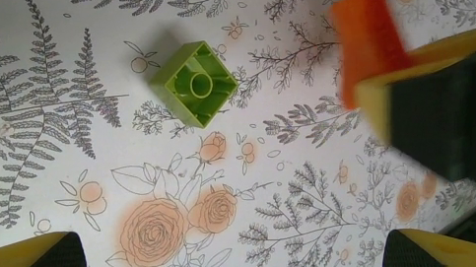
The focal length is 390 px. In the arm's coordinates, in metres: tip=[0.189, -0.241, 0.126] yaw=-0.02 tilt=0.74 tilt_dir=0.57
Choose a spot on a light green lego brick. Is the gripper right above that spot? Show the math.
Light green lego brick: pixel (193, 83)
Where the gripper would land: (89, 169)
Gap right in the image: about 0.047 m
Gap up in the image: about 0.041 m
Image right, in the arm's axes = (cos(yaw), sin(yaw)) = (cos(-0.02), sin(-0.02)) = (1.000, -0.020)
Image up, in the arm's axes = (-sin(yaw), cos(yaw)) = (0.020, 1.000)
Move = gap right * image right + gap up * image up = 0.047 * (1.000, -0.020) + 0.041 * (0.020, 1.000) = (0.048, 0.040) m
Goal = tip + move = (0.189, -0.241) + (0.048, 0.040) = (0.237, -0.201) m
Distance to move = sqrt(0.048^2 + 0.040^2) = 0.062 m
Lined up (within 0.02 m)? 0.062 >= 0.02, so no
